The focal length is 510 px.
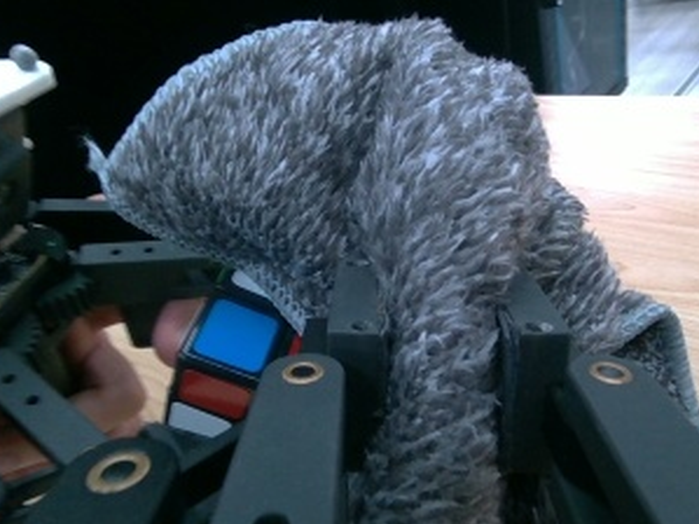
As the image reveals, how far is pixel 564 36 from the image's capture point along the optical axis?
1486 mm

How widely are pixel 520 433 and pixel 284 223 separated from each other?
5.4 cm

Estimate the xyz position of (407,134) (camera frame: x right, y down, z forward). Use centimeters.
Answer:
(1.0, -2.1, 8.5)

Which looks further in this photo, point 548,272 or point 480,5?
point 480,5

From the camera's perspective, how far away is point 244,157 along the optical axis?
0.318 feet

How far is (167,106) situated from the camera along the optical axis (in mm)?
102

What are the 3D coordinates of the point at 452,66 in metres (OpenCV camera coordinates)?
(0.018, -0.035, 0.089)

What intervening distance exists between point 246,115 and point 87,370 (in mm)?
142

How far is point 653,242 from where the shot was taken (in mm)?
296

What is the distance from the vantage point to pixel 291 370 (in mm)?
70

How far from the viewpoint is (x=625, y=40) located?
5.540 feet

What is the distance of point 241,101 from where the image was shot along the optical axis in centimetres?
9.9

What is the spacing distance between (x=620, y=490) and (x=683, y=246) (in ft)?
0.95

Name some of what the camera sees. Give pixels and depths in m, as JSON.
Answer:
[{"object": "cube", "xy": [230, 356], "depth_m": 0.128}, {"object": "cloth", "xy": [405, 251], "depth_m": 0.081}]

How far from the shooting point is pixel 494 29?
1.27m

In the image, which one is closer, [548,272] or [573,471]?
[573,471]

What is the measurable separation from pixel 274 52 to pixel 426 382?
68 millimetres

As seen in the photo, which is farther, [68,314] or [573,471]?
[68,314]
